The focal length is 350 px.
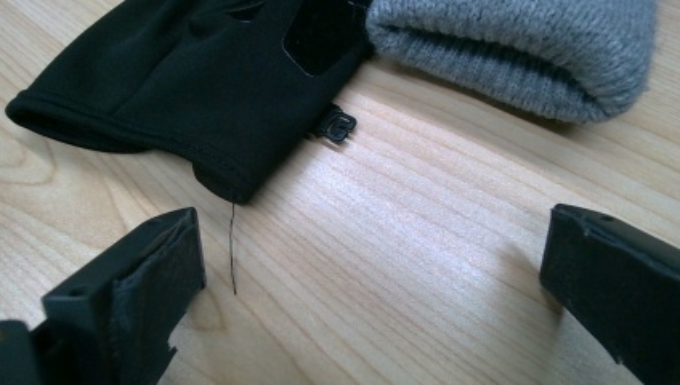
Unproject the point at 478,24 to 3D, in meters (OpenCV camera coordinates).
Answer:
(0.041, -0.050, 0.103)

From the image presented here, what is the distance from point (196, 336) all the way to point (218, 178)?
42 mm

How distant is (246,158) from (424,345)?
7.0cm

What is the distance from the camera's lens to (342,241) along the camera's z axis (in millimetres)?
102

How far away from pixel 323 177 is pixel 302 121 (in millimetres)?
19

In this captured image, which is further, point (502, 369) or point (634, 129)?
point (634, 129)

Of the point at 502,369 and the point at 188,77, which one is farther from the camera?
the point at 188,77

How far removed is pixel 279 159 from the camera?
0.11 metres

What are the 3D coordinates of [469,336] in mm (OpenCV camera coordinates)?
(34, 37, 90)

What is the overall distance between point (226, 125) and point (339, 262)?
2.06 inches

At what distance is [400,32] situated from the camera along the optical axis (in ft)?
0.38

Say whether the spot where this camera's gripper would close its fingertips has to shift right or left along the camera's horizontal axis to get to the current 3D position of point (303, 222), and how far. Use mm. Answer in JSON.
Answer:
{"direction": "left", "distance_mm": 19}

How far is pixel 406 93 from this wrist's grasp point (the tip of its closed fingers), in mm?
48

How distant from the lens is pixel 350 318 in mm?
92

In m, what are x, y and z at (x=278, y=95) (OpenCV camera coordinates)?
(-0.019, -0.031, 0.110)

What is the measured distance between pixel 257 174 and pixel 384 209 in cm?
3.9

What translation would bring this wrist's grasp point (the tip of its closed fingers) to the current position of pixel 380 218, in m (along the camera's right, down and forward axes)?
(0.004, 0.001, -0.007)

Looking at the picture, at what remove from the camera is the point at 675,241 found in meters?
0.10

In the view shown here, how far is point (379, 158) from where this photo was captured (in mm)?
114

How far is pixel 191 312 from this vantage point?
0.09 metres

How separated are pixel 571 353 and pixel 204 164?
0.11m

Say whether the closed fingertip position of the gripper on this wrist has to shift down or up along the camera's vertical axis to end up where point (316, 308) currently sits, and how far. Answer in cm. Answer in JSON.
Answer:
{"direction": "down", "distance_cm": 2.5}

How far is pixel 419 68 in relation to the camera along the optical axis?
0.12 meters

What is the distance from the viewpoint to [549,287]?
0.09m

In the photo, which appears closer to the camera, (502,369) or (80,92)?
(502,369)
